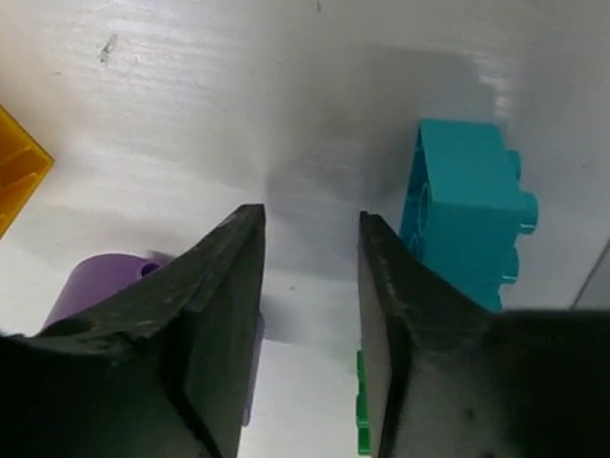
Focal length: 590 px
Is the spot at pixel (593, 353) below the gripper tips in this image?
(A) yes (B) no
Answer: A
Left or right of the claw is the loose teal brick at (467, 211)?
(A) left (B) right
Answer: B
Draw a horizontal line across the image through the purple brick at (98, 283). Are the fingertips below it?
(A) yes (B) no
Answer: B
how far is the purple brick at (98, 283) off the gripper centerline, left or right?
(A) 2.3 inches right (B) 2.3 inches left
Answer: B
